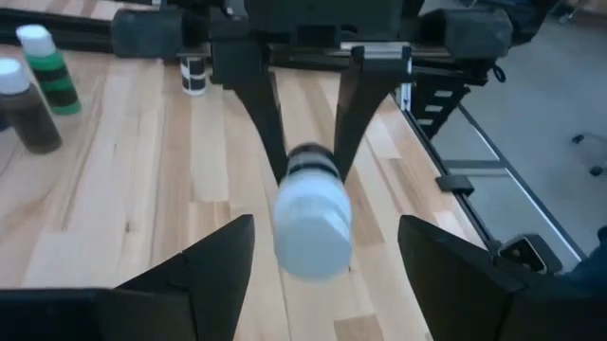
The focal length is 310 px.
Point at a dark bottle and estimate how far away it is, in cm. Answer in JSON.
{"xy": [24, 110], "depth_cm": 30.0}
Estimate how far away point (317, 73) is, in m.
0.586
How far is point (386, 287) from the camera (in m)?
0.327
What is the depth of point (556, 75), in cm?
319.7
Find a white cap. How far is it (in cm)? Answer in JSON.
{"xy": [34, 37], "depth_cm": 31.9}
